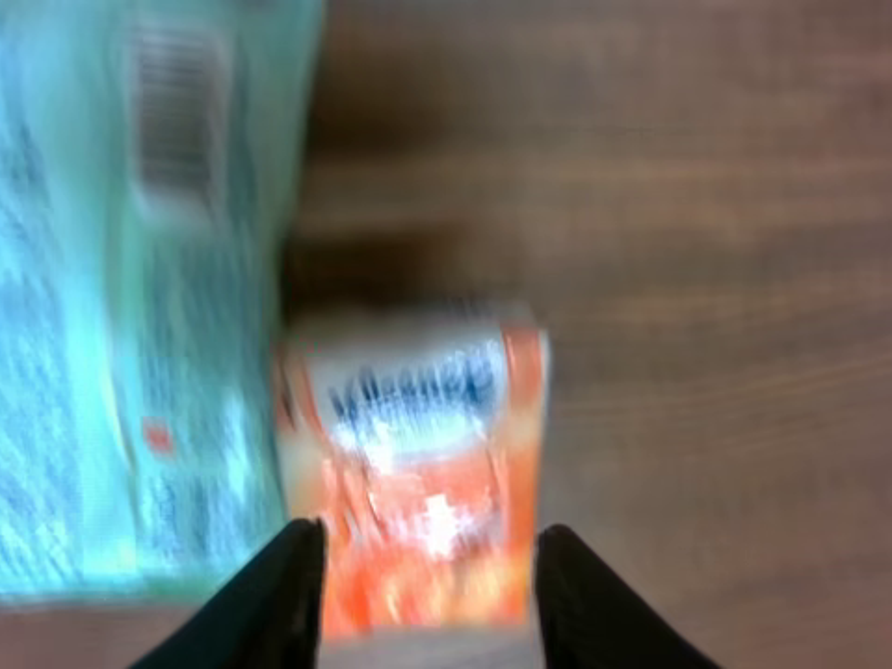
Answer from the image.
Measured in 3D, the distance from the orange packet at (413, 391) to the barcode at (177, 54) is 0.065 metres.
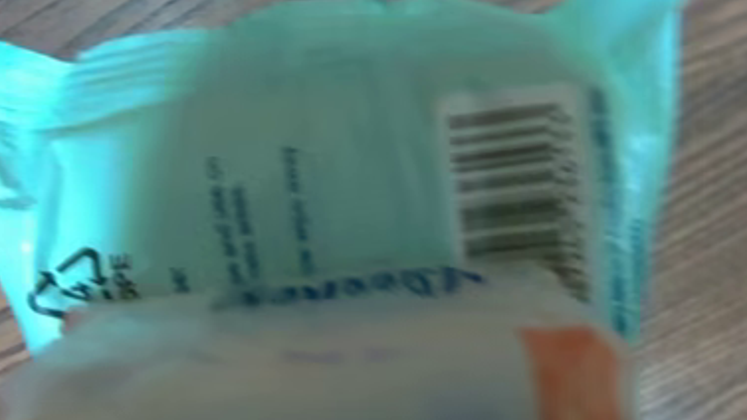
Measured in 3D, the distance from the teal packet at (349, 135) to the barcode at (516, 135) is 0.018 metres.
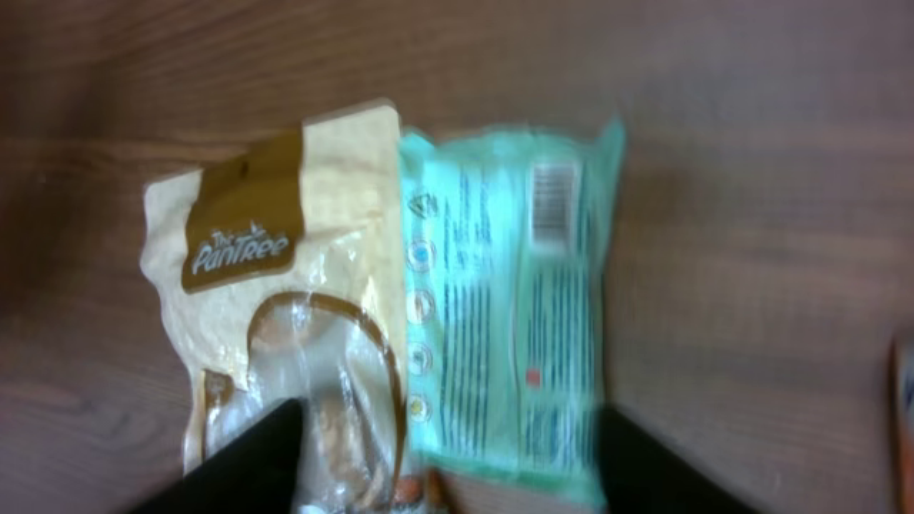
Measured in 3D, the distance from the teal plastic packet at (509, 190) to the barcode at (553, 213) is 0.016 metres.
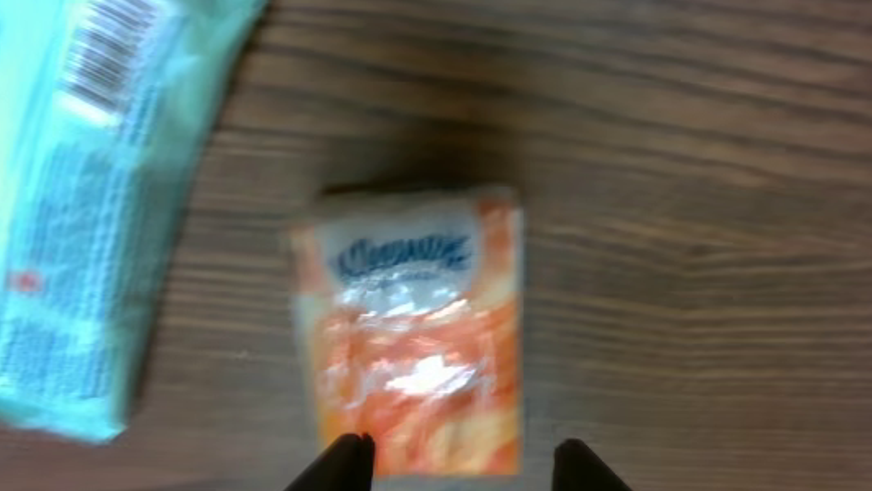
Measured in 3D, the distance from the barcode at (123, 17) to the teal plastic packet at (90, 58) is 0.011 metres.
